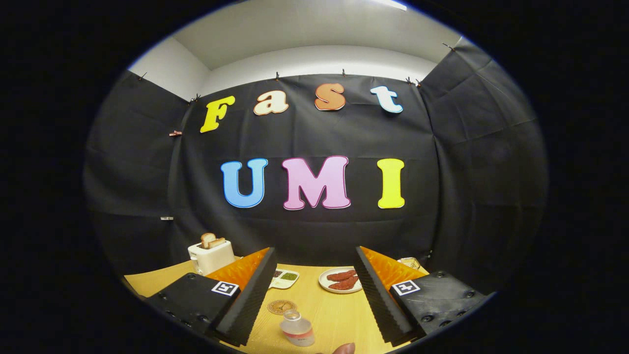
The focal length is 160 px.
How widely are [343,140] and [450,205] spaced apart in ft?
2.451

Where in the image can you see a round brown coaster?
(281,307)

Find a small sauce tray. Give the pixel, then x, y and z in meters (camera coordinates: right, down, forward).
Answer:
(284, 278), at (-0.138, 0.429, 0.518)

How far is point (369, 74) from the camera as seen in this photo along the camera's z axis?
3.041 ft

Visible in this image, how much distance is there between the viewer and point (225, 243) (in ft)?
1.977

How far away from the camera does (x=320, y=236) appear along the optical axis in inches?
31.51

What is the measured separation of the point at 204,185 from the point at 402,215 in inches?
49.12

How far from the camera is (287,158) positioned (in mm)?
859

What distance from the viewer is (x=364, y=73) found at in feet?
3.051

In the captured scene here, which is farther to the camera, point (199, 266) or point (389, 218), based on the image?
point (389, 218)

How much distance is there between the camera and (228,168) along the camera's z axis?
890 millimetres

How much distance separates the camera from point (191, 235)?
0.880 metres

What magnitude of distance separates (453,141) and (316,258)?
3.602 feet

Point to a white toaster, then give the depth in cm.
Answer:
[211, 255], 48.1 cm

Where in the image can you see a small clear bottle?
[297, 329]

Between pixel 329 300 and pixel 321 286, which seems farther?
pixel 321 286

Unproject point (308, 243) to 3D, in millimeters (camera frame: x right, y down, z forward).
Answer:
(-57, 368, 802)

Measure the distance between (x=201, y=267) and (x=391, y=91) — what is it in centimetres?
156.2

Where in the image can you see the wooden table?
[334,309]

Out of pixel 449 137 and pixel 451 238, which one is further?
pixel 449 137

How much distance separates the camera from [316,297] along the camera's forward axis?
39.7 centimetres

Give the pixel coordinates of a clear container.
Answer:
(409, 262)

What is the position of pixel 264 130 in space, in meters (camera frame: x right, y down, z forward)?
(-0.336, -0.371, 0.891)
